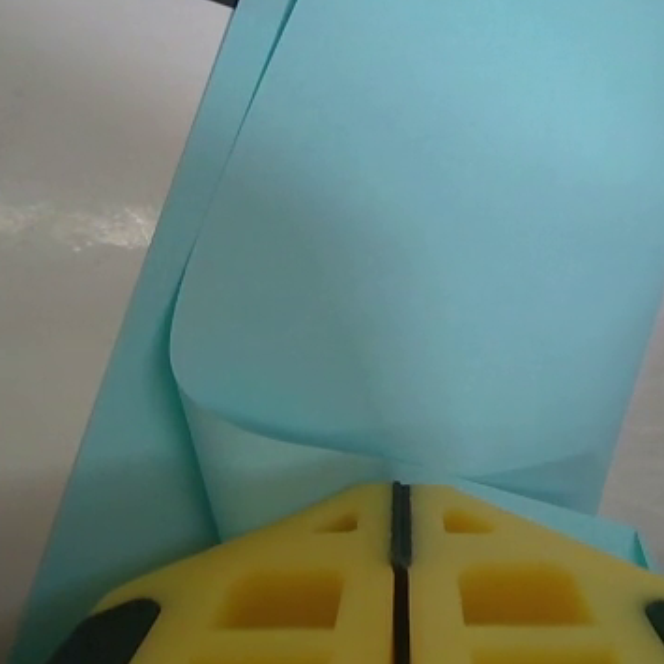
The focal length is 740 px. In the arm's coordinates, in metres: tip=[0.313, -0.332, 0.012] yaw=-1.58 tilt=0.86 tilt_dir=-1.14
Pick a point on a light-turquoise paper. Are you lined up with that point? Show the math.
Light-turquoise paper: pixel (143, 505)
Where the gripper would land, going straight down: (375, 506)
Offset right in the picture ≈ -0.032 m
Offset up in the picture ≈ 0.011 m
Picture right, in the arm's axes = (cos(yaw), sin(yaw)) = (cos(-1.58), sin(-1.58)) = (-0.009, -1.000)
Picture up, in the arm's axes = (-sin(yaw), cos(yaw)) = (1.000, -0.009)
Move = offset right × picture right + offset up × picture up = -0.032 × (-0.009, -1.000) + 0.011 × (1.000, -0.009) = (0.011, 0.032) m
Target = tip + move = (0.313, -0.332) + (0.011, 0.032) = (0.324, -0.300) m
Distance to move = √(0.011² + 0.032²) = 0.034 m
Lined up (within 0.02 m)? 0.034 ≥ 0.02, so no
